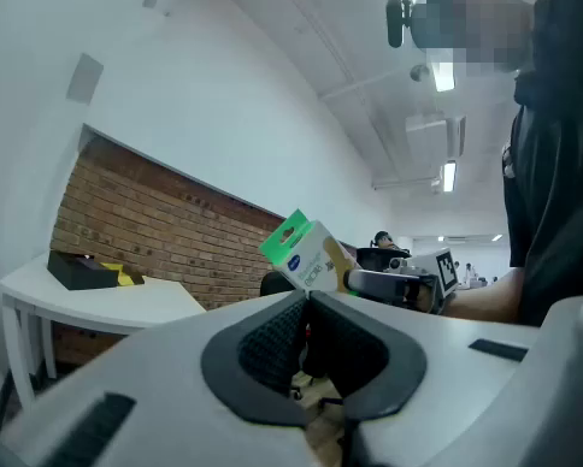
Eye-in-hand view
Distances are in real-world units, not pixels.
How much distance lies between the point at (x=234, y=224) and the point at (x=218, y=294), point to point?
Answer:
It's about 56.0cm.
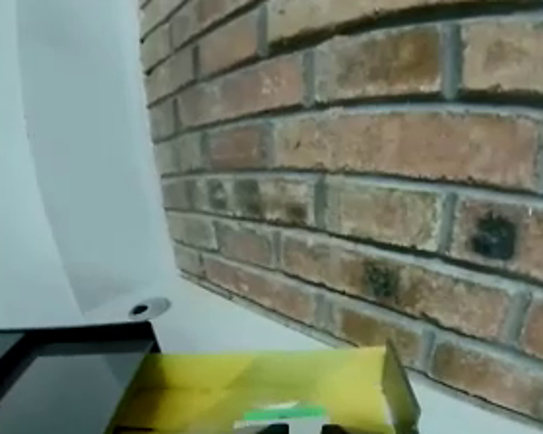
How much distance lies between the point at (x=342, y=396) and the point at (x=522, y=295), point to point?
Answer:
It's about 17.3cm.
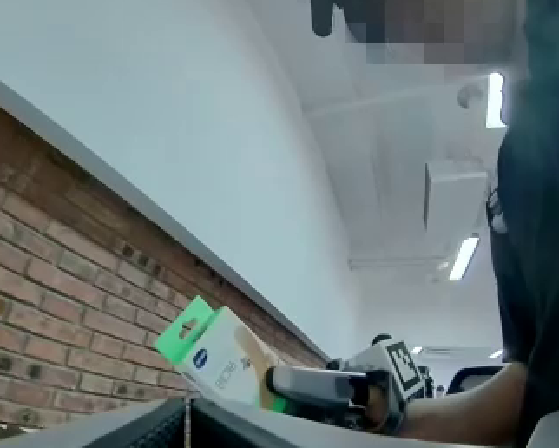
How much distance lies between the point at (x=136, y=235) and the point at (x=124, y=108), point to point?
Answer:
It's about 38.9cm.
